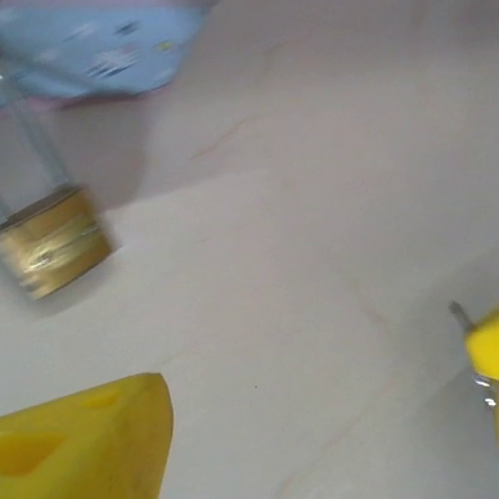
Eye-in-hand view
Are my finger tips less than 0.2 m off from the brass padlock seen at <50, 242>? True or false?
True
